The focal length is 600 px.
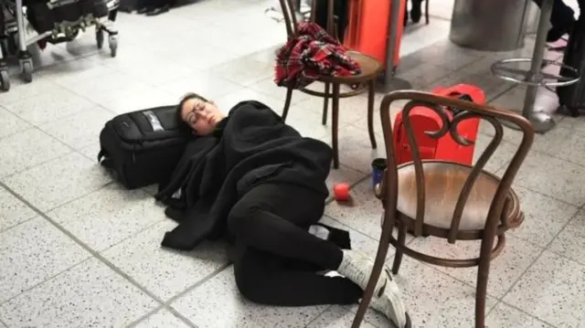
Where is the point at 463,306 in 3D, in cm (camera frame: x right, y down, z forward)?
(56, 47, 196)

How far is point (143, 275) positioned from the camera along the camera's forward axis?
2090 mm

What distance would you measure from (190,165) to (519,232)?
4.34 feet

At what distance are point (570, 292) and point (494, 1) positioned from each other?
2.67 meters

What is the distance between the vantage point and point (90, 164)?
277cm

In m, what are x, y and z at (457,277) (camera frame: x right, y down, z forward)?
(0.58, 0.40, 2.09)

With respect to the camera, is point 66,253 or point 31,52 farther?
point 31,52

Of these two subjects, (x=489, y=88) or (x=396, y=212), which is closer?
(x=396, y=212)

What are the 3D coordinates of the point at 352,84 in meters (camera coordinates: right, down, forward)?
(0.26, -0.35, 2.65)

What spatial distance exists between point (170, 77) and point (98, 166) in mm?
1166

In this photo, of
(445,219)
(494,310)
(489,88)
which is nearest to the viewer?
(445,219)

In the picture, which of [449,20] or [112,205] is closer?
[112,205]

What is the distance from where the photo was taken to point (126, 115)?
2627 mm

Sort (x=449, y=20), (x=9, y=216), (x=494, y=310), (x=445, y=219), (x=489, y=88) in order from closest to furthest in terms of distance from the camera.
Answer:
(x=445, y=219)
(x=494, y=310)
(x=9, y=216)
(x=489, y=88)
(x=449, y=20)

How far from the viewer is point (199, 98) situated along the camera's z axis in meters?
2.58

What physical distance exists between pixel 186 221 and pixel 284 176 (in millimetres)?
452

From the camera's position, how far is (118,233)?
2.31 metres

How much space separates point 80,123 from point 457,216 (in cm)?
226

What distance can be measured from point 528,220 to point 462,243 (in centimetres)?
33

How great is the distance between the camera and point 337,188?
2.52 metres

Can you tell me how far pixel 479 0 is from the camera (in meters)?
4.18

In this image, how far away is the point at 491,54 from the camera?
4.22 m

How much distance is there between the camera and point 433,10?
5215 millimetres
